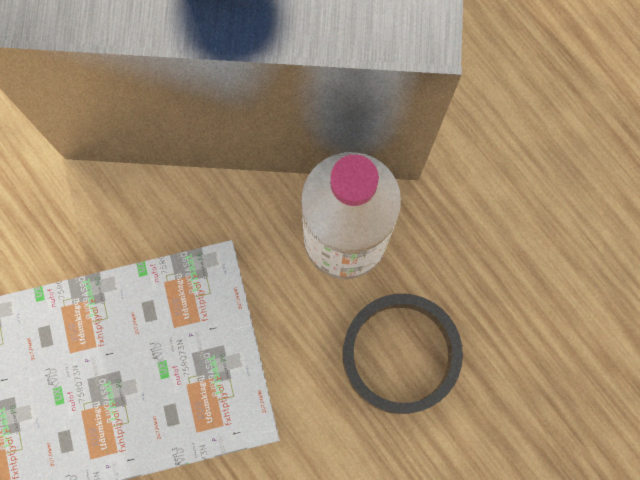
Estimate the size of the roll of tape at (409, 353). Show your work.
Actual size ≈ 9.2 cm
Opposite edges: (342, 353), (462, 353)
Size in pixels = 462 - 342 = 120 px
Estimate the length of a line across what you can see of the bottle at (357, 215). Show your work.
Actual size ≈ 6.4 cm
Opposite edges: (302, 215), (397, 215)
Size in pixels = 397 - 302 = 95 px
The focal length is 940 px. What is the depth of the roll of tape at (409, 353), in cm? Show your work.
Distance from the camera = focal length · actual size / size in pixels = 940 · 9.2 / 120 = 72.1 cm
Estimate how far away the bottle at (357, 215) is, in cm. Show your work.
Distance from the camera = focal length · actual size / size in pixels = 940 · 6.4 / 95 = 63.3 cm
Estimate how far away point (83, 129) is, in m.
0.692
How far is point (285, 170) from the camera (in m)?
0.767
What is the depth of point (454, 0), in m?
0.554
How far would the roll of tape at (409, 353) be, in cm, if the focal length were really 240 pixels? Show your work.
Distance from the camera = focal length · actual size / size in pixels = 240 · 9.2 / 120 = 18.4 cm
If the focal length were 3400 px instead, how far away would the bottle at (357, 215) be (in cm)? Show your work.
Distance from the camera = focal length · actual size / size in pixels = 3400 · 6.4 / 95 = 229.1 cm
